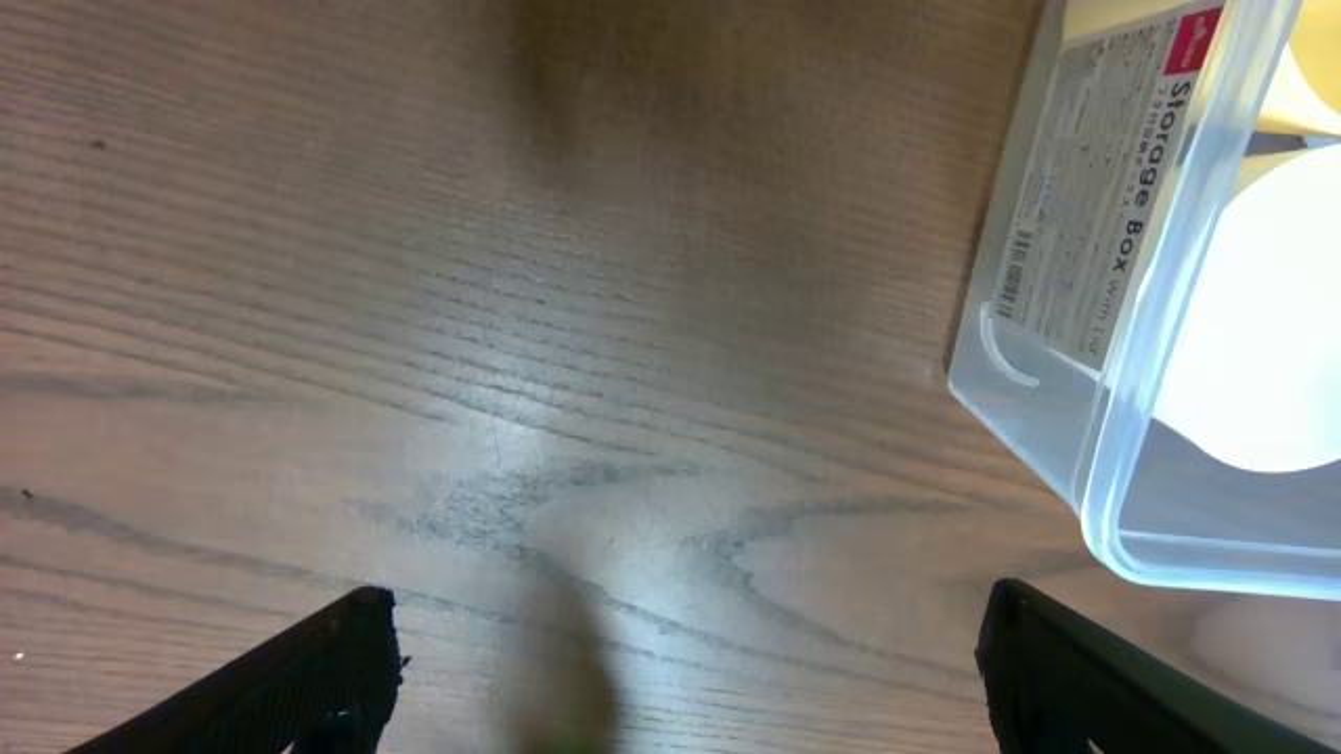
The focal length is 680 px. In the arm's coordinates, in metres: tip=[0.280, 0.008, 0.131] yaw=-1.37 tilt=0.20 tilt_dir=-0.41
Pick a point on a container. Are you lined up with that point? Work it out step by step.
Container: pixel (1059, 323)
Where the gripper would land: (626, 355)
Gap right in the picture ≈ 0.109 m
Gap up in the picture ≈ 0.023 m
Picture right, in the arm's axes = (cos(yaw), sin(yaw)) = (cos(-1.37), sin(-1.37)) = (0.199, -0.980)
Picture up, in the arm's axes = (-sin(yaw), cos(yaw)) = (0.980, 0.199)
Move = gap right × picture right + gap up × picture up = 0.109 × (0.199, -0.980) + 0.023 × (0.980, 0.199) = (0.044, -0.102) m
New position = tip + move = (0.280, 0.008) + (0.044, -0.102) = (0.324, -0.094) m
Distance to move = √(0.044² + (-0.102)²) = 0.111 m
Lined up (within 0.02 m)? 0.111 ≥ 0.02, so no
